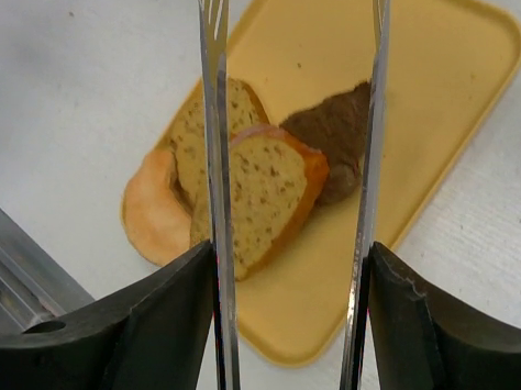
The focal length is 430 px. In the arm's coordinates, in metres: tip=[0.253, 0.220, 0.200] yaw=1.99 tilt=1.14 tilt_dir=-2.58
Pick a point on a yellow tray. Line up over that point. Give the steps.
Yellow tray: pixel (442, 55)
Spot straight below the gripper: (375, 280)
Error right in the picture: about 0.059 m
Error up in the picture: about 0.166 m
Picture right, in the arm's axes = (cos(yaw), sin(yaw)) = (cos(1.99), sin(1.99)) = (-0.407, 0.913)
Picture up, in the arm's axes = (-sin(yaw), cos(yaw)) = (-0.913, -0.407)
Move = error right * picture right + error up * picture up = 0.059 * (-0.407, 0.913) + 0.166 * (-0.913, -0.407) = (-0.176, -0.014) m
Target = tip + move = (0.253, 0.220) + (-0.176, -0.014) = (0.077, 0.206) m
Length of the move = sqrt((-0.176)^2 + (-0.014)^2) = 0.177 m
Lined up before moving (within 0.02 m)? 0.177 >= 0.02, so no
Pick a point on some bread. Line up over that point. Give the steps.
Bread: pixel (261, 191)
Spot straight below the gripper: (375, 280)
Error right in the picture: about -0.061 m
Error up in the picture: about 0.053 m
Picture right, in the arm's axes = (cos(yaw), sin(yaw)) = (cos(1.99), sin(1.99)) = (-0.407, 0.913)
Picture up, in the arm's axes = (-sin(yaw), cos(yaw)) = (-0.913, -0.407)
Move = error right * picture right + error up * picture up = -0.061 * (-0.407, 0.913) + 0.053 * (-0.913, -0.407) = (-0.024, -0.077) m
Target = tip + move = (0.253, 0.220) + (-0.024, -0.077) = (0.229, 0.143) m
Length of the move = sqrt((-0.024)^2 + (-0.077)^2) = 0.081 m
Lined up before moving (within 0.02 m)? 0.081 >= 0.02, so no
